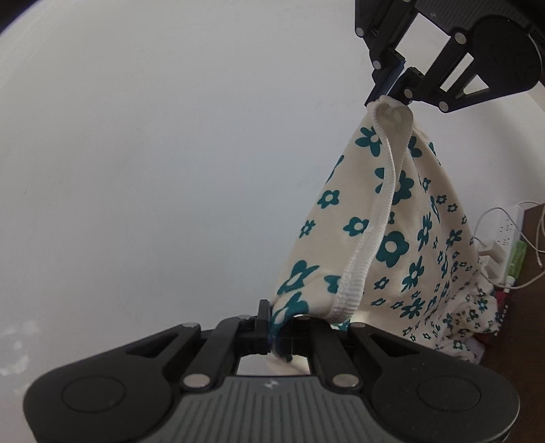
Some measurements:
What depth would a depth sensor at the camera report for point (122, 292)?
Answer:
That's 490 mm.
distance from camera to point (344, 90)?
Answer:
Estimated at 498 mm.
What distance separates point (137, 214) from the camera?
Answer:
Roughly 502 mm.
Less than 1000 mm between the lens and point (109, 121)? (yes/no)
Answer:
Yes
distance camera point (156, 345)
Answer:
It's about 75 mm away.
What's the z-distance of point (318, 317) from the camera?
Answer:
Around 103 mm.
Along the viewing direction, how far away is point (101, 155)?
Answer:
Roughly 524 mm from the viewpoint.
